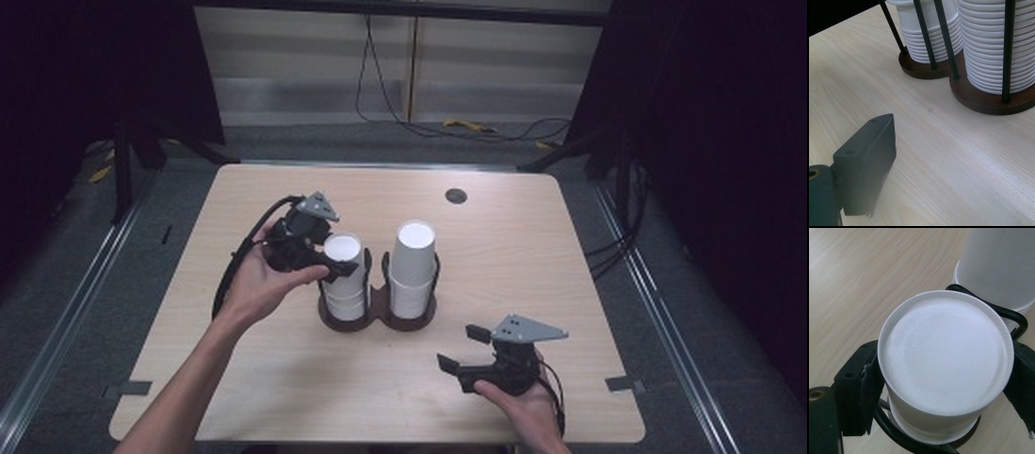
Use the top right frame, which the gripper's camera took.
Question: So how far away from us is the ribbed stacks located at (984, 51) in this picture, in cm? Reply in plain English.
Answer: The ribbed stacks located at (984, 51) appears at a camera distance of 16.1 centimeters.

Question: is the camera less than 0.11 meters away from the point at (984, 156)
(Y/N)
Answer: N.

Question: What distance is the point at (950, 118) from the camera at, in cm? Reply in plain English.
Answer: Looking through the camera, the point at (950, 118) is about 20.1 centimeters away.

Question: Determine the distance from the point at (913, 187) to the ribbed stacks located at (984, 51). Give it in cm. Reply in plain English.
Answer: The segment joining the point at (913, 187) and the ribbed stacks located at (984, 51) has a length of 12.3 centimeters.

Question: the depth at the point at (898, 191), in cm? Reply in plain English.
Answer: In camera coordinates, the point at (898, 191) has a depth of 16.6 centimeters.

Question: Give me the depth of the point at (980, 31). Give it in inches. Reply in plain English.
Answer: The point at (980, 31) sits 5.9 inches from the camera.

